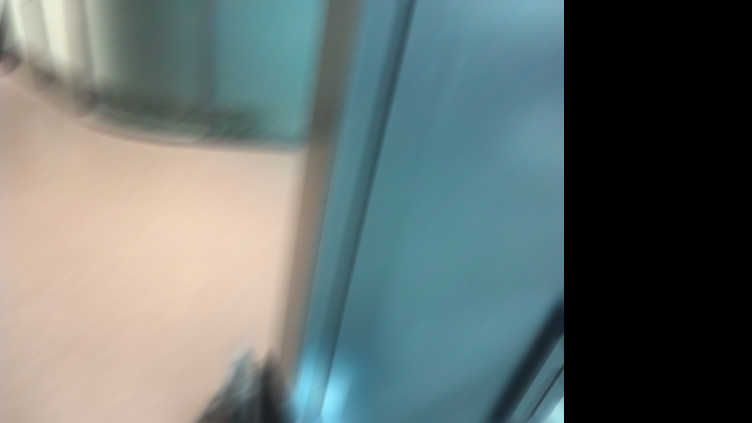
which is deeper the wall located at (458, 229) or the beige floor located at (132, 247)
beige floor
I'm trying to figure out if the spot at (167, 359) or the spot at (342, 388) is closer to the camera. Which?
spot at (342, 388)
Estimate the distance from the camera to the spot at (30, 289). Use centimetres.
111.8
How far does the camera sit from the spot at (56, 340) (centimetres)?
98.9
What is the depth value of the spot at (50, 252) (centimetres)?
126.1
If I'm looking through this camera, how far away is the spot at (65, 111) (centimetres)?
231.2
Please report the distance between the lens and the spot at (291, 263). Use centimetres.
36.8
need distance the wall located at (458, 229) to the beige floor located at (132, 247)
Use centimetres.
121.7
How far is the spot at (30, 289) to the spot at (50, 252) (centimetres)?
17.0
